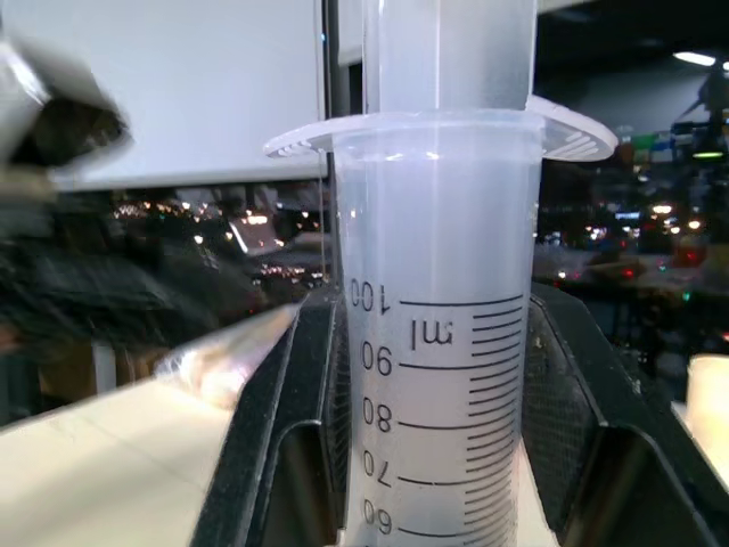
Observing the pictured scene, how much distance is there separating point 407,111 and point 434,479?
0.059 meters

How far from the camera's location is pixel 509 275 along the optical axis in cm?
7.2

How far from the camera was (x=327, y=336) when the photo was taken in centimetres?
7.4

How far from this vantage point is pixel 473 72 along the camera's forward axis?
0.069 metres

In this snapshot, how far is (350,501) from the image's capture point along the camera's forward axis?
8.0cm

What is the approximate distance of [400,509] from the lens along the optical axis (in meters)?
0.076

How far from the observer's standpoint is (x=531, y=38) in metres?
0.074

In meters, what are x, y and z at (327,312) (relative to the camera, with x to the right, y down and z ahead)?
(-0.005, 0.007, 0.080)

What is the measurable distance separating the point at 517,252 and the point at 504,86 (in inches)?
1.03

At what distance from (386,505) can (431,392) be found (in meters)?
0.023

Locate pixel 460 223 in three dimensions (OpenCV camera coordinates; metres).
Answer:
(0.015, -0.007, 0.068)

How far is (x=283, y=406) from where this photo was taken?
63 millimetres

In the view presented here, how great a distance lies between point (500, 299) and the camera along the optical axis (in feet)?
0.232

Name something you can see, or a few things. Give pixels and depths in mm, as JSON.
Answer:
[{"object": "graduated barrel", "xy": [440, 343], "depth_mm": 69}]
